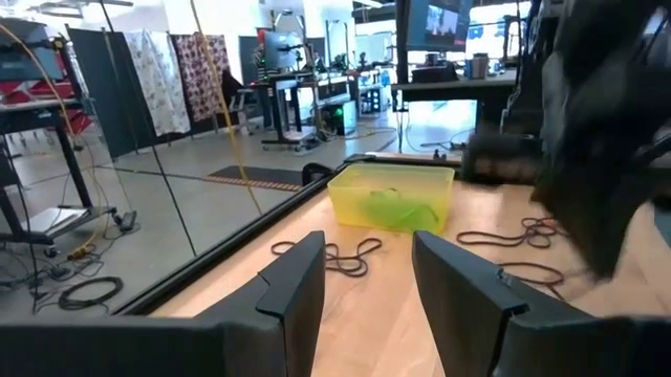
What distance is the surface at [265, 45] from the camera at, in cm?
426.1 cm
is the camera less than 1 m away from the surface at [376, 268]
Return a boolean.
true
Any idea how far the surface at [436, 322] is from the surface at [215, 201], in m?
3.126 m
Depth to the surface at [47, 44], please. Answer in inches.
85.1 in
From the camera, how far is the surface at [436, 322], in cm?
8.8 cm
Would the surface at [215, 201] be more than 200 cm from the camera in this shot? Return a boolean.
true
